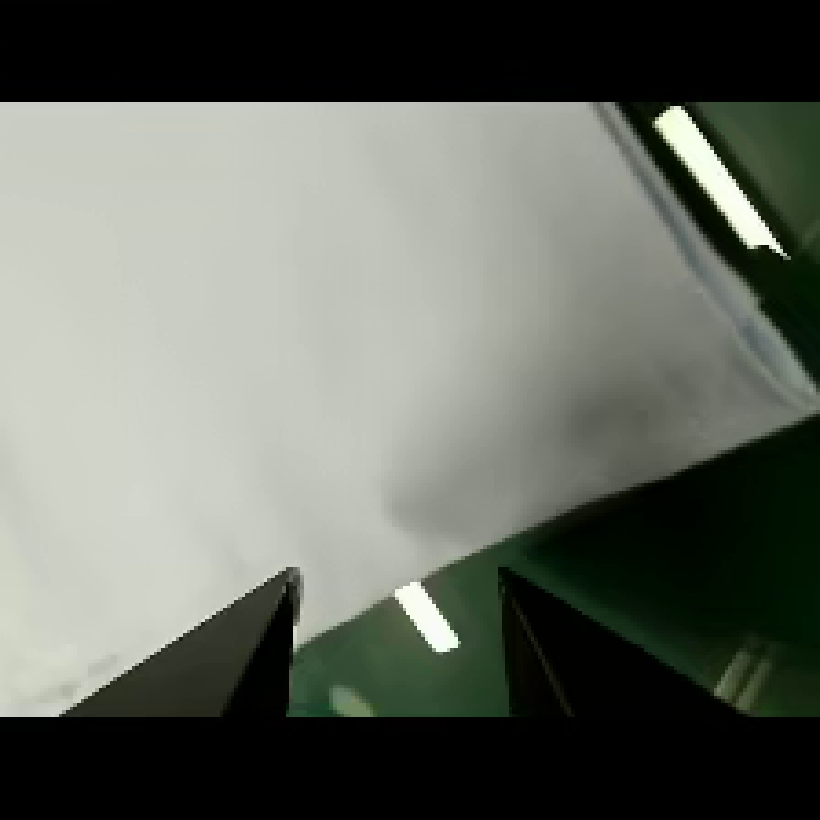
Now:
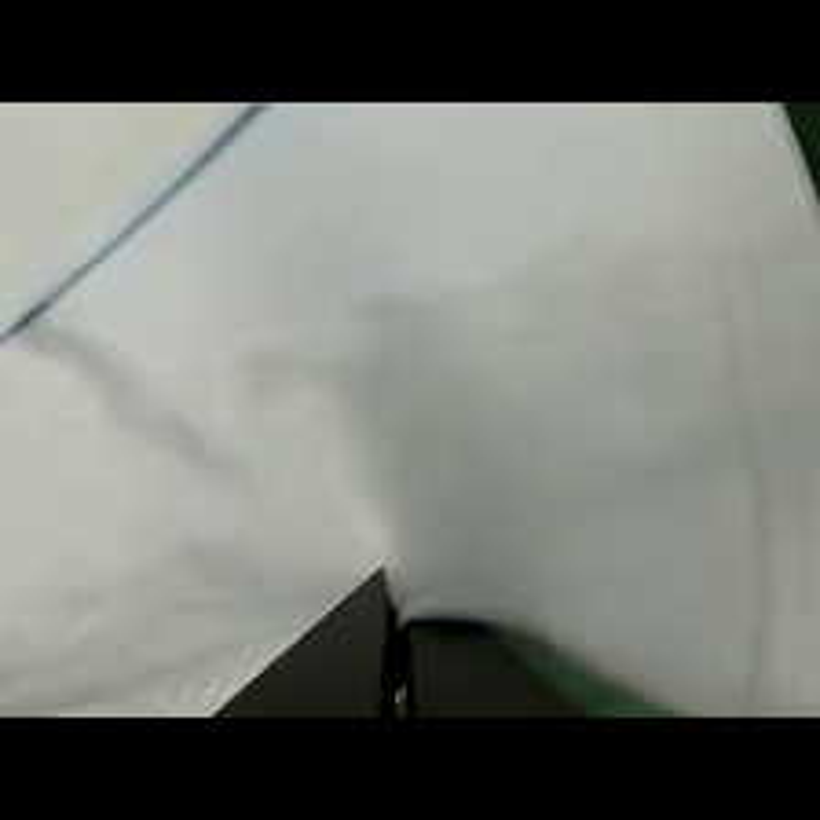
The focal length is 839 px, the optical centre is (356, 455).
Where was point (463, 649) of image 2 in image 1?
on the gripper
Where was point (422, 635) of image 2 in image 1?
on the gripper
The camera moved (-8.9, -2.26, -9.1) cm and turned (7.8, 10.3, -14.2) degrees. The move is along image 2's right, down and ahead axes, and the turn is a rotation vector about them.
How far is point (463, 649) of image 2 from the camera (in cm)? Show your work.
Same point in image 1: it moves with the camera, so can't triangulate
Depth ≈ 14.9 cm
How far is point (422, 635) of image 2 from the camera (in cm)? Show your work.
Same point in image 1: it moves with the camera, so can't triangulate
Depth ≈ 16.0 cm
